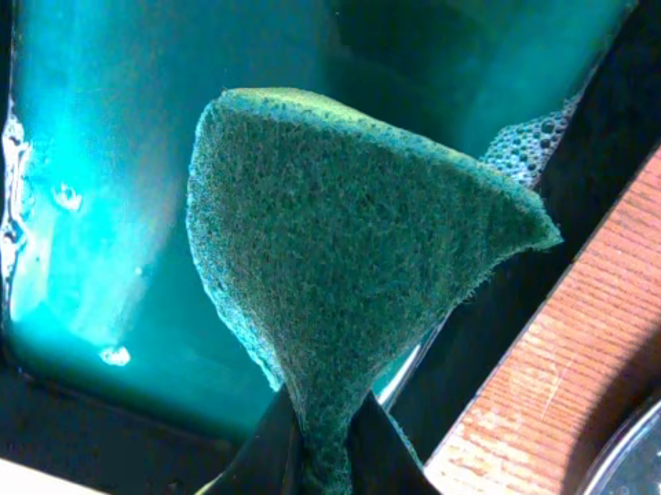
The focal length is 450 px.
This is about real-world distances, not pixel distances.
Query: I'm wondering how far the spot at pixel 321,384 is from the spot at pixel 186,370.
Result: About 0.141 m.
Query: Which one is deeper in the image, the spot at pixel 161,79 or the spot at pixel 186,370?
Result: That would be the spot at pixel 186,370.
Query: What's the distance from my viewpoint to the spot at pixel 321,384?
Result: That's 0.079 m.
